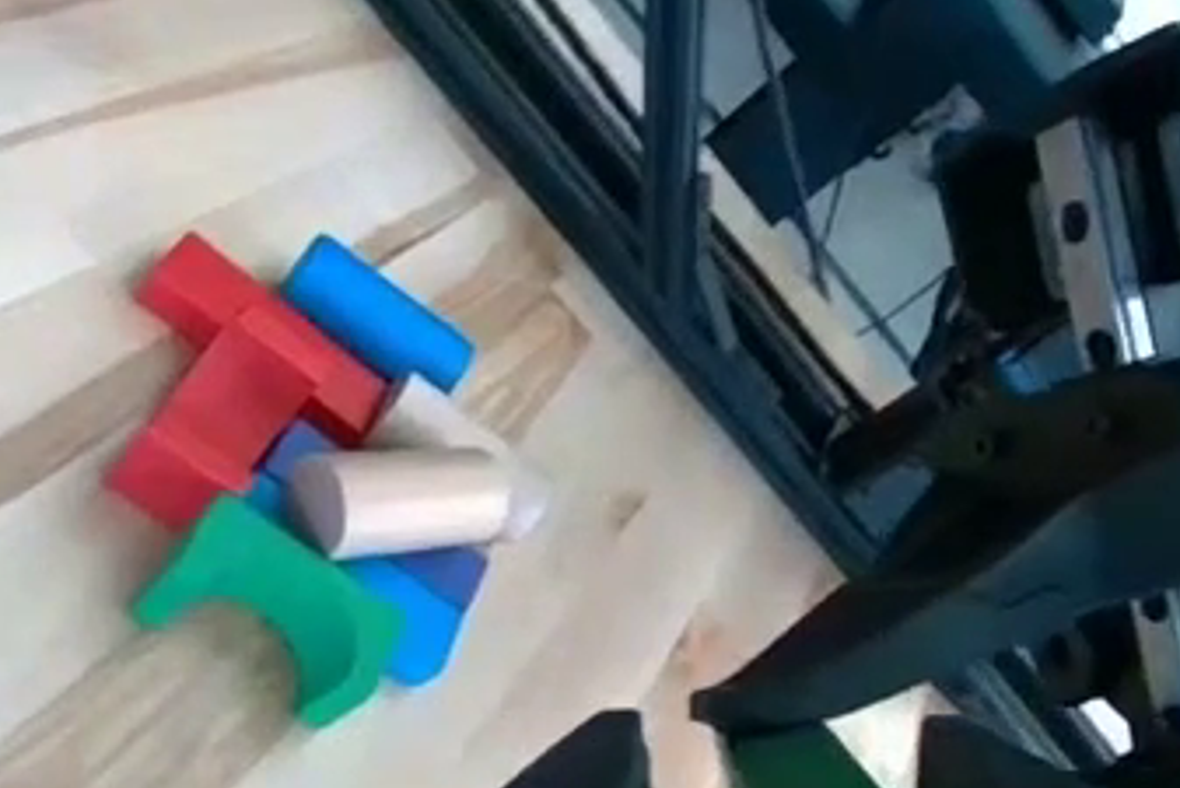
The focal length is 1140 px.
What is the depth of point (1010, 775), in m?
0.095
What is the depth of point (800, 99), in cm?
82.8
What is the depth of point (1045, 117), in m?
0.173
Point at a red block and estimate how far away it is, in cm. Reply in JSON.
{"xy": [173, 474], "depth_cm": 29.5}
